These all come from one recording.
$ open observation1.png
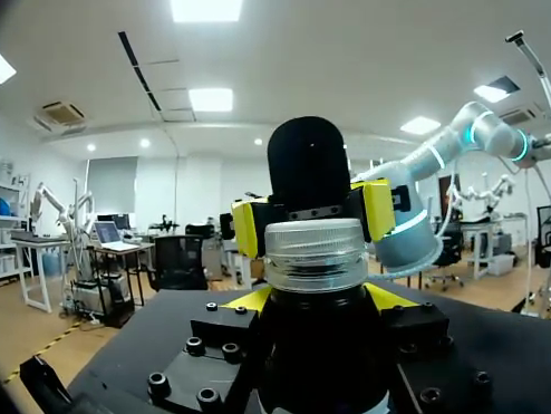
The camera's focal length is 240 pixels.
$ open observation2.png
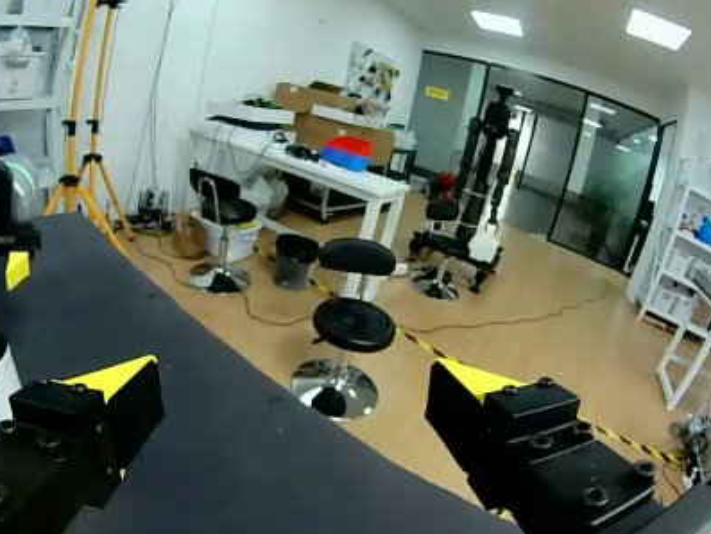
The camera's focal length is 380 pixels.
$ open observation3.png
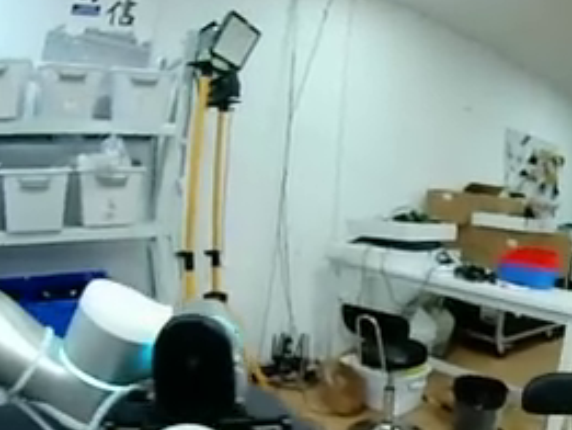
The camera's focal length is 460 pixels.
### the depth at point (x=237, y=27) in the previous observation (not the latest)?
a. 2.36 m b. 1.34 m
a

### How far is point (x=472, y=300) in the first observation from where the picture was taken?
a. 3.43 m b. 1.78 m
b

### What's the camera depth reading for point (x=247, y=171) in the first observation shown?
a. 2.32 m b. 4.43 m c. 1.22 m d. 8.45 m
b

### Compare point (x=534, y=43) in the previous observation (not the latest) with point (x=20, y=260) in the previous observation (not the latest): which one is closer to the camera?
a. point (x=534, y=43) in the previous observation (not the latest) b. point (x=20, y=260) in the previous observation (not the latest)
b

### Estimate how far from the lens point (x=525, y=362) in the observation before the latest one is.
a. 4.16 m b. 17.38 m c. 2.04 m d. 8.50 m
c

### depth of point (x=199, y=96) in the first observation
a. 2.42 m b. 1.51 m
a

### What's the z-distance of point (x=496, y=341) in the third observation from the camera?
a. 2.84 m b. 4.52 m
a

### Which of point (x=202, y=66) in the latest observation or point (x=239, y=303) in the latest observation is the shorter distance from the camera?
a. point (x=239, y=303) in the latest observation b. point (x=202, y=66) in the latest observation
b

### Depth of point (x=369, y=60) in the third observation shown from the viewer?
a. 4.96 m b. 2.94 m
b

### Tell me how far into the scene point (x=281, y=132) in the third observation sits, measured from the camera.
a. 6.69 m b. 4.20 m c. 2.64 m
c

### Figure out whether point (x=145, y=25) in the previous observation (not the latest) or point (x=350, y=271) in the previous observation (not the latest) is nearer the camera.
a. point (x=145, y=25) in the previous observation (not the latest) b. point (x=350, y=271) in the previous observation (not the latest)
b

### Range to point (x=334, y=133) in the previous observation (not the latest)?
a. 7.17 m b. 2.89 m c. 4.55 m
b

